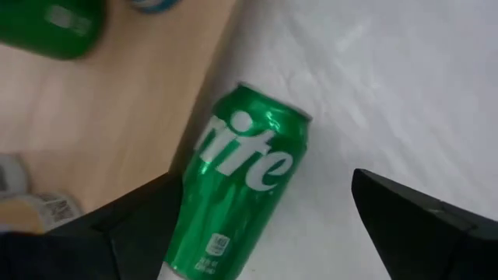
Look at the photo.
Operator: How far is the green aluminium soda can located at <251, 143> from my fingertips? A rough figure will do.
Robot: Approximately 3 centimetres
